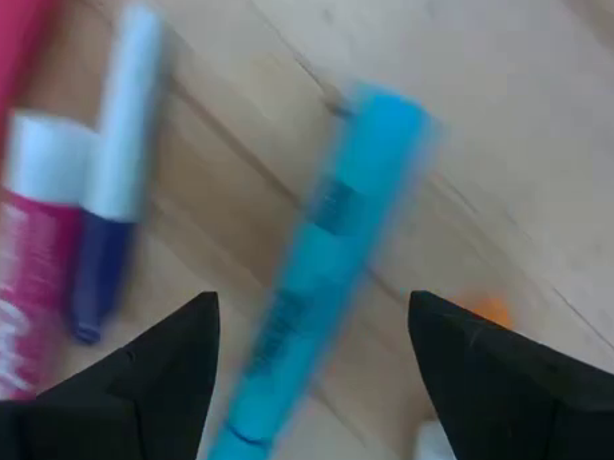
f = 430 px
In this photo, does the light blue capped marker at 327,256 lie less than 4.3 cm from the point the shot was taken from?
no
In this photo, does pixel 286,278 lie less than 8 cm from the point the shot was taken from?
no
In this photo, does pixel 262,285 lie less than 7.5 cm from the point the shot was taken from?
no
